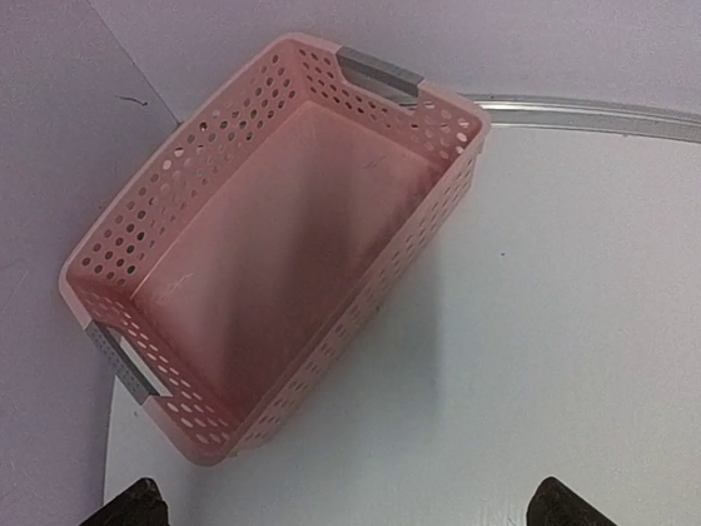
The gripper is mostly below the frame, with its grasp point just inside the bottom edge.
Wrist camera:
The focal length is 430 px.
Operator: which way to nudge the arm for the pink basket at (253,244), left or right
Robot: left
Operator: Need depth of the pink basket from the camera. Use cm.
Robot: 35.8cm
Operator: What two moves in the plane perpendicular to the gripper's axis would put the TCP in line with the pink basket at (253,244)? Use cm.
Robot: left: 8.3cm; down: 3.0cm
